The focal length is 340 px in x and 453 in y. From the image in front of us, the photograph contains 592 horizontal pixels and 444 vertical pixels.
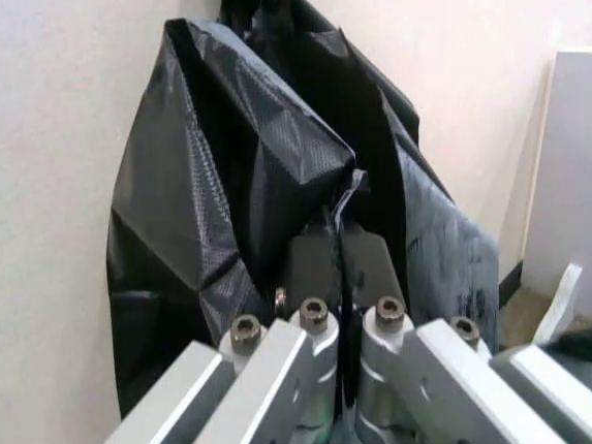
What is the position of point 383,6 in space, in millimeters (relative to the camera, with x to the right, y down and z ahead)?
(100, -181, 372)

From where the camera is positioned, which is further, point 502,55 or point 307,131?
point 502,55

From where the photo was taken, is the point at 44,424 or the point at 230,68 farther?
the point at 44,424

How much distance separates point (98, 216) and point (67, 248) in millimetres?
28

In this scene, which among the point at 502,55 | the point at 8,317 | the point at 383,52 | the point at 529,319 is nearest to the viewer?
the point at 8,317

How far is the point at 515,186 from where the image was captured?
2.203ft

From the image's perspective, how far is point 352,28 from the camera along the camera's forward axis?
35.5cm

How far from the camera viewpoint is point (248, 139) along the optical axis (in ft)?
0.421

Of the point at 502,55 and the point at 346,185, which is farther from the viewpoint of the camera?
the point at 502,55

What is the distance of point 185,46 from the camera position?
134 millimetres

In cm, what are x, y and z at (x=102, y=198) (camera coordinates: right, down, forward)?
(-14.8, -1.3, 25.9)

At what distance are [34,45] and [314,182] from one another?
0.210m

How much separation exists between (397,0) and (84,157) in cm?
34.2

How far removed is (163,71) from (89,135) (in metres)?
0.145

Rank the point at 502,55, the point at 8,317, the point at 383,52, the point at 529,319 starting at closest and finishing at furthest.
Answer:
1. the point at 8,317
2. the point at 383,52
3. the point at 502,55
4. the point at 529,319

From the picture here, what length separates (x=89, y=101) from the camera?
0.239 metres

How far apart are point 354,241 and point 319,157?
0.028 meters

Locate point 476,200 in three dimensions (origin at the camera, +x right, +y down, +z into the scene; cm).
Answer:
(32.9, -2.9, 59.5)

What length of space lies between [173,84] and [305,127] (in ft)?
0.179

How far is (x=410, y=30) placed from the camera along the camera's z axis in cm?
40.5

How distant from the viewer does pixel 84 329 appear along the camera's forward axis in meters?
0.273

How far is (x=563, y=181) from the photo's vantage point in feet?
2.167

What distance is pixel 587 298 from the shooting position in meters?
0.683
